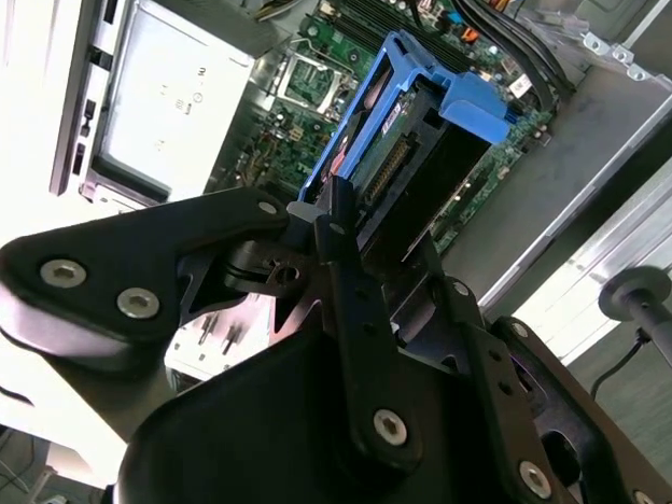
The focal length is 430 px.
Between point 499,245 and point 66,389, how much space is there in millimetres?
376

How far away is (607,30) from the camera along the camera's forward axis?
0.377 metres

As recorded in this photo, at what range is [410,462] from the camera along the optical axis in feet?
0.205

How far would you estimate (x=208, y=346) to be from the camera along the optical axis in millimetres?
626

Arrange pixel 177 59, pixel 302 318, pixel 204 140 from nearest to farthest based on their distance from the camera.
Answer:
pixel 302 318, pixel 177 59, pixel 204 140

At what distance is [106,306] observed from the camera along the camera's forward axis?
66mm

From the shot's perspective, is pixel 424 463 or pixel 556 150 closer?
pixel 424 463

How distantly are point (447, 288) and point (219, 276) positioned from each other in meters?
0.063

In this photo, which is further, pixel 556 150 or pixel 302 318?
pixel 556 150

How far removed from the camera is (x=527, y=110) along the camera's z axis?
404 millimetres

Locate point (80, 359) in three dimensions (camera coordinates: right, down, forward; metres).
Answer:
(-0.040, 0.017, 0.066)

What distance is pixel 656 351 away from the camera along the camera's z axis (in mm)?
1656

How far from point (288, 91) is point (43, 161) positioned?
212 millimetres

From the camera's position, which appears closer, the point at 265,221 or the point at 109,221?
the point at 109,221

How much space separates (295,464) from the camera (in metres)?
0.061

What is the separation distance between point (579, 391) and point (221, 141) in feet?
0.868

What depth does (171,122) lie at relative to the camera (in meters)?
0.292

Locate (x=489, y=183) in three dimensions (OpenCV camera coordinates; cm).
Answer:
(16.1, -7.2, 44.5)

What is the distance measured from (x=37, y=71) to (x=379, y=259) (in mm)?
271

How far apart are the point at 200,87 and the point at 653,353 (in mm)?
1990

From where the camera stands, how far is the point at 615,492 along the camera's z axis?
79 mm

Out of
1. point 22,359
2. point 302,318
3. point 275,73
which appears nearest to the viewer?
point 22,359

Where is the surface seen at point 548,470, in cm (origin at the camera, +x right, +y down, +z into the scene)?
(3.6, 3.7, 7.1)
